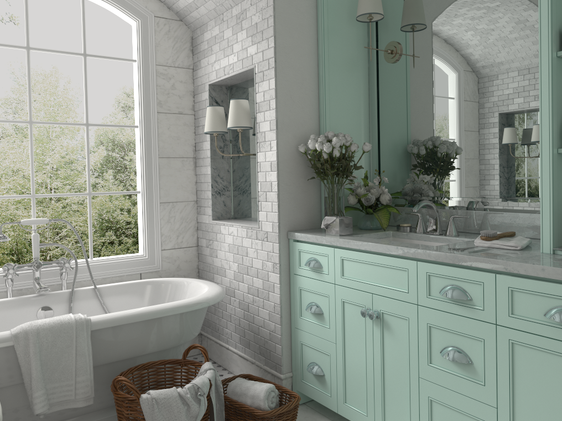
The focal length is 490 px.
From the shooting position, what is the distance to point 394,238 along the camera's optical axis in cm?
311

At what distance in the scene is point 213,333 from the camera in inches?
159

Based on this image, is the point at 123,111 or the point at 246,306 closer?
the point at 246,306

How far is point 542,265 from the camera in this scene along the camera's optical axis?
1871mm

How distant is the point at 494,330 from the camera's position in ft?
6.74

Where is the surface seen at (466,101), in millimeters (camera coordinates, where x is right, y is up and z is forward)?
(1101, 645, 2886)

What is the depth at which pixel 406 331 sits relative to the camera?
2451 mm

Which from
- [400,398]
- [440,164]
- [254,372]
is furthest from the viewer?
[254,372]

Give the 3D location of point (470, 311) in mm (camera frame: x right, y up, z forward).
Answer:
(819, -436, 2142)

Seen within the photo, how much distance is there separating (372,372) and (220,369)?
5.32 ft

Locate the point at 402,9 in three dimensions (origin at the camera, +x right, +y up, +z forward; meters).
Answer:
(0.82, 1.35, 3.23)

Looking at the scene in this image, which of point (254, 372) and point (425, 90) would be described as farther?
point (254, 372)

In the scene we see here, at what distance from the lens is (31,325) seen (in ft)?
8.09

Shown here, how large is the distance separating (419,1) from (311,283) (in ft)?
6.36

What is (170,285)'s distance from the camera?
364cm

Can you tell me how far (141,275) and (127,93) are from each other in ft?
19.1

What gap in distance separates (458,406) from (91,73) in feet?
26.7

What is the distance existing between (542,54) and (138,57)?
114 inches

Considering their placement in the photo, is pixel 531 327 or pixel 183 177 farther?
pixel 183 177

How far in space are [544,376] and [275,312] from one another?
171 centimetres

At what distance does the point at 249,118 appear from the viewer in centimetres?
340

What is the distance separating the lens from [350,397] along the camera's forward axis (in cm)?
283

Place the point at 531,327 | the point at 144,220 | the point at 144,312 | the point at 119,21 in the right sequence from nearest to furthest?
the point at 531,327 → the point at 144,312 → the point at 144,220 → the point at 119,21
